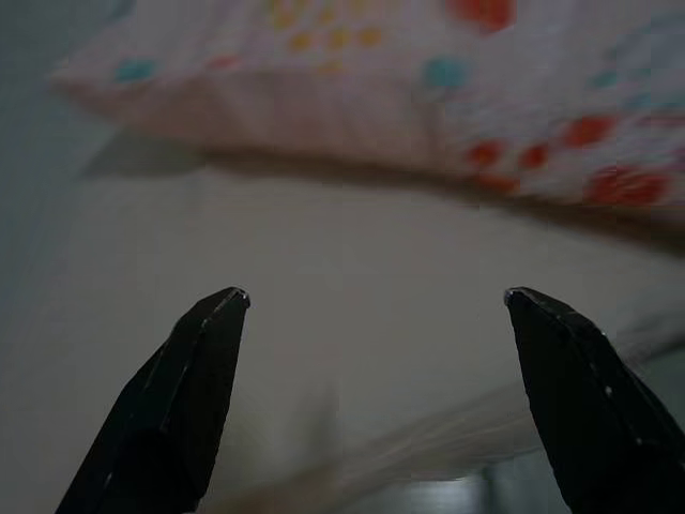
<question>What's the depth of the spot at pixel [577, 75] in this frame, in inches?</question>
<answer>About 11.6 inches from the camera.</answer>
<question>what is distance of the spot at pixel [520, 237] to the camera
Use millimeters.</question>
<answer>I'd estimate 353 millimeters.</answer>
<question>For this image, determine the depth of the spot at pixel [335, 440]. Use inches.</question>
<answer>Its depth is about 12.4 inches.</answer>
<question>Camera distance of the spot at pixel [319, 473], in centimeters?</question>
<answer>Roughly 31.5 centimeters.</answer>
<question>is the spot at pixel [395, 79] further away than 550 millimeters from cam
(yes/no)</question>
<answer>no</answer>
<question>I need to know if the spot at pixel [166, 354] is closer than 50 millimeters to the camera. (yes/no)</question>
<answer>no</answer>
